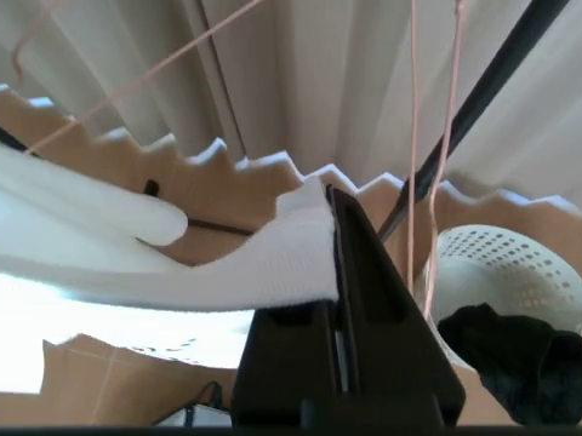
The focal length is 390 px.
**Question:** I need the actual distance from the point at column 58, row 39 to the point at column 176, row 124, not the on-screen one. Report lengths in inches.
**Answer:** Looks like 14.8 in.

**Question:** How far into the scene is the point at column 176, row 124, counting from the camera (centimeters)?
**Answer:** It's about 125.3 cm away.

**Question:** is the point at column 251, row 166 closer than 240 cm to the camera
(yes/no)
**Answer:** yes

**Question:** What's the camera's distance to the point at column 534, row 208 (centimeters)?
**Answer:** That's 138.7 cm.

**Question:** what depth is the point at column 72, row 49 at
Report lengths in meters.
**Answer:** About 1.077 m from the camera.

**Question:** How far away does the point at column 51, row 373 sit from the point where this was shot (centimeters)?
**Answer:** The point at column 51, row 373 sits about 123.8 cm away.

